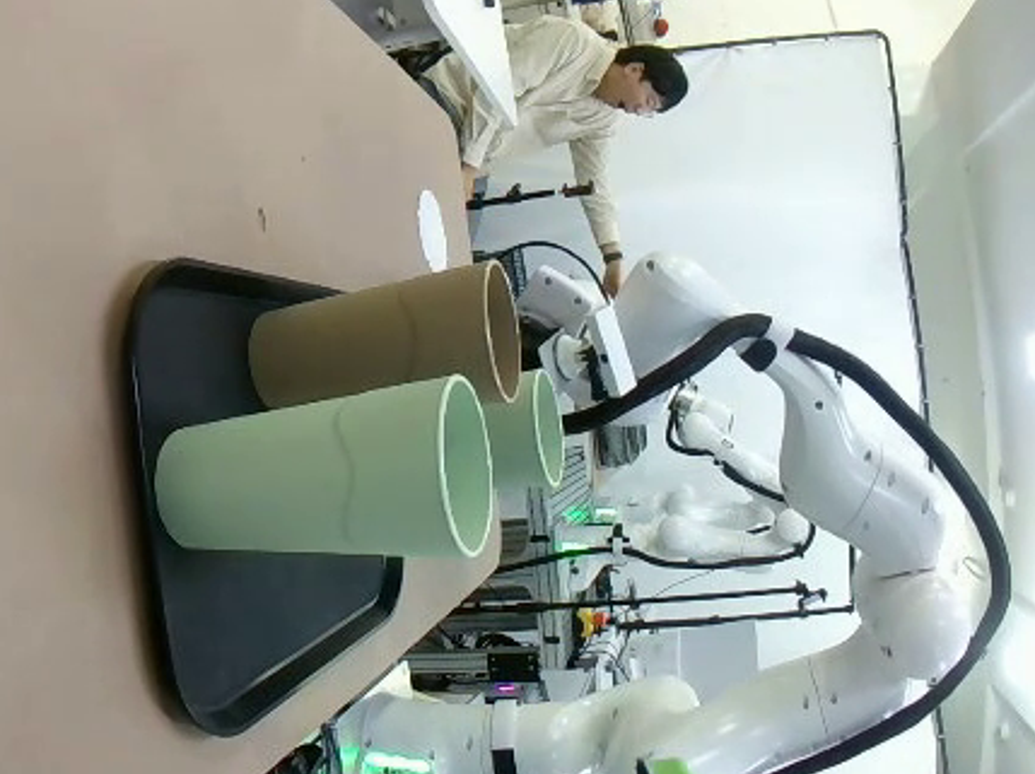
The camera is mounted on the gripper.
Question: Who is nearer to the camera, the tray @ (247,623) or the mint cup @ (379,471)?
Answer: the mint cup

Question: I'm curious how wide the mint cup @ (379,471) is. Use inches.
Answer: 2.8 in

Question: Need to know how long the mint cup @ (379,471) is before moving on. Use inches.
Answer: 6.8 in

